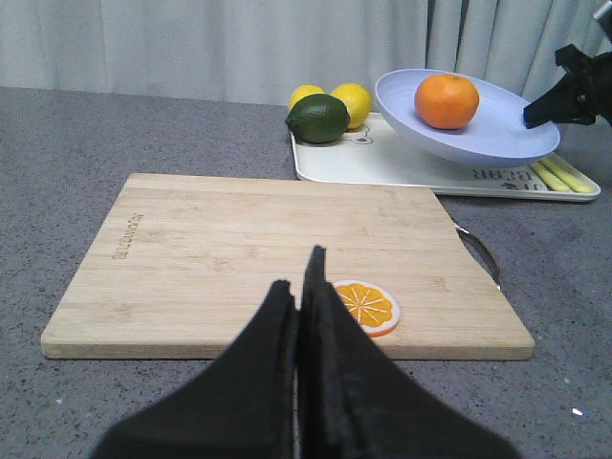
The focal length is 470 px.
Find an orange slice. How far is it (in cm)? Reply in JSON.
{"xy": [373, 306], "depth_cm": 34.1}
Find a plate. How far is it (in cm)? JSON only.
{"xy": [495, 139], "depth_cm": 58.6}
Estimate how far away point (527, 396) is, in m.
0.308
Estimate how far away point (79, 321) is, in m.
0.309
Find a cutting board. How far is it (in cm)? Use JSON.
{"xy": [182, 263], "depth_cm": 37.2}
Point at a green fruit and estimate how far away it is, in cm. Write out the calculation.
Position in the image: (317, 120)
Opposite edges: (286, 118), (349, 118)
Apparent size = 349 - 286 = 63 px
Real size: about 8.6 cm
Depth = focal length * real size / apparent size = 470 * 8.6 / 63 = 64.2 cm
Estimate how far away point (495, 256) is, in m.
0.451
